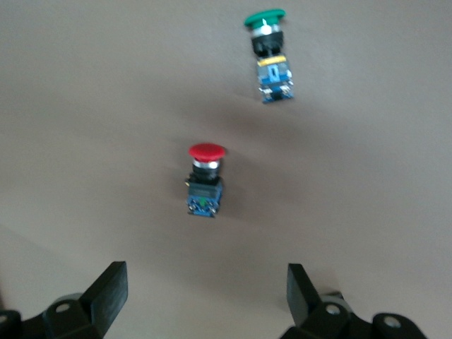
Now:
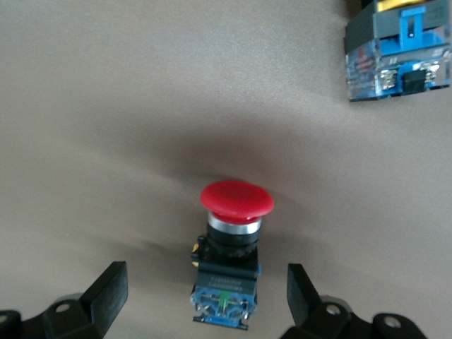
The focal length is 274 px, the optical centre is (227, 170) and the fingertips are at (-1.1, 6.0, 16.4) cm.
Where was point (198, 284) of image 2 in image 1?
[189, 194]
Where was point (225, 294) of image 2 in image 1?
[202, 198]
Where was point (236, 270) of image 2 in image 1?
[206, 185]
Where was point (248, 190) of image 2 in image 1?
[213, 146]
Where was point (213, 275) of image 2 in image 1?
[196, 189]
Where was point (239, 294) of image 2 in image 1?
[209, 198]
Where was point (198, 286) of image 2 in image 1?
[189, 195]
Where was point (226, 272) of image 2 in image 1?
[202, 187]
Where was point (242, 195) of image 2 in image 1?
[209, 149]
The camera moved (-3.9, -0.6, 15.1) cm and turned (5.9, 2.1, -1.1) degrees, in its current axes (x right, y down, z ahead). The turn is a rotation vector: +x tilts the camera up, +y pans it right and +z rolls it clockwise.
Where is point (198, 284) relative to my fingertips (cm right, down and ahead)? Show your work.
Same point in image 1: (189, 194)
Lens distortion: small
Corrected for the turn = (189, 194) rotated by (-5.9, -2.1, 1.1) degrees = (177, 222)
Disparity in y = 222 - 284 = -62 px
Pixels from centre = 222 - 170 = 52 px
Depth = (focal length * move down - pixels from centre * move ahead) / disparity = (274 * (-0.6) - 52 * 15.1) / (-62) = (-164.4 - 785.2) / (-62) = -949.6 / (-62) = 15.3 cm
Right of the camera = (x - centre x) * depth / focal length = (198 - 227) * 15.3 / 274 = -1.6 cm
Down from the camera = (y - centre y) * depth / focal length = (284 - 170) * 15.3 / 274 = 6.4 cm
Offset = (right, down, depth) - fingertips = (-1.6, 6.4, 15.3) - (-1.1, 6.0, 16.4) = (-0.5, 0.4, -1.1) cm
Would closing now pinch that exact spot? yes
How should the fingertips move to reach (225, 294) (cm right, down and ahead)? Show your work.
Same point in image 1: (202, 198)
Lens distortion: small
Corrected for the turn = (202, 198) rotated by (-5.9, -2.1, 1.1) degrees = (191, 226)
Disparity in y = 226 - 294 = -68 px
Pixels from centre = 226 - 170 = 56 px
Depth = (focal length * move down - pixels from centre * move ahead) / disparity = (274 * (-0.6) - 56 * 15.1) / (-68) = (-164.4 - 845.6) / (-68) = -1010 / (-68) = 14.9 cm
Right of the camera = (x - centre x) * depth / focal length = (225 - 227) * 14.9 / 274 = -0.1 cm
Down from the camera = (y - centre y) * depth / focal length = (294 - 170) * 14.9 / 274 = 6.7 cm
Offset = (right, down, depth) - fingertips = (-0.1, 6.7, 14.9) - (-1.1, 6.0, 16.4) = (1.0, 0.7, -1.5) cm
Would closing now pinch that exact spot? yes
